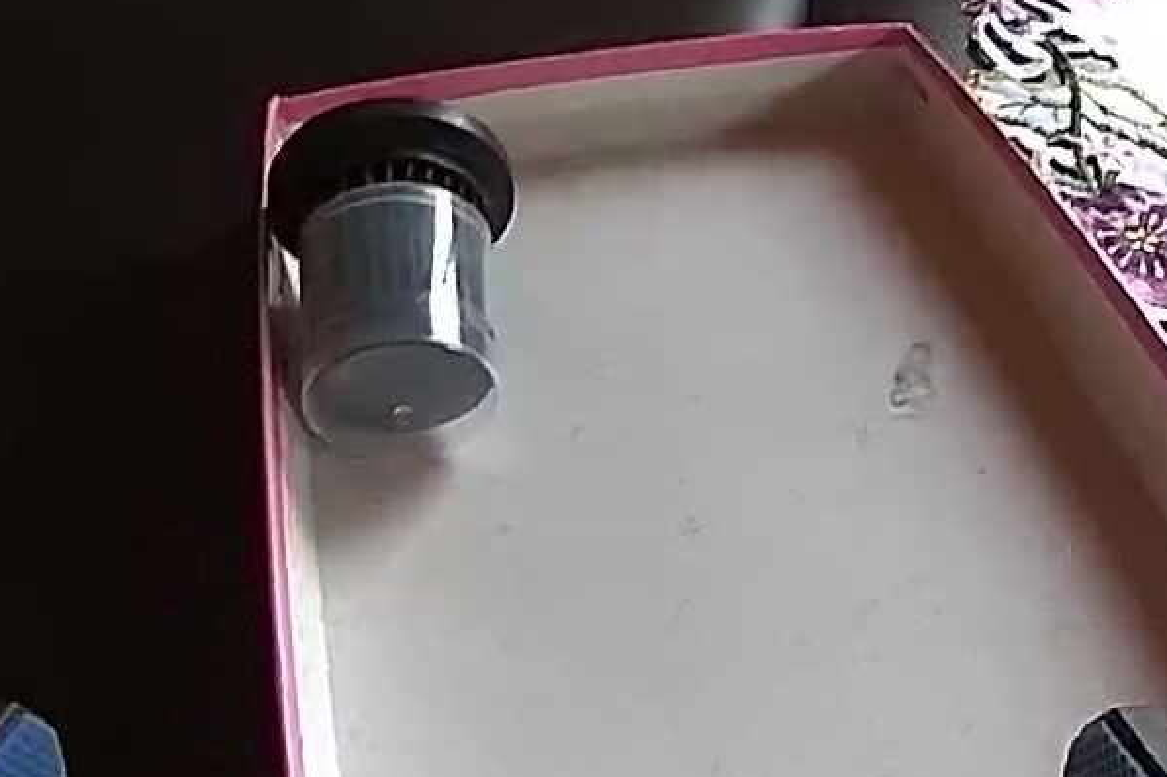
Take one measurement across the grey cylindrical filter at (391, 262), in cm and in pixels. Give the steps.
Physical size ≈ 7.5 cm
Endpoints: (391, 104), (391, 435)
Apparent size = 435 - 104 = 331 px
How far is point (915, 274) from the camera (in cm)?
30.1
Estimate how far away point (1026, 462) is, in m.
0.26
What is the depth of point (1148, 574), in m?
0.23
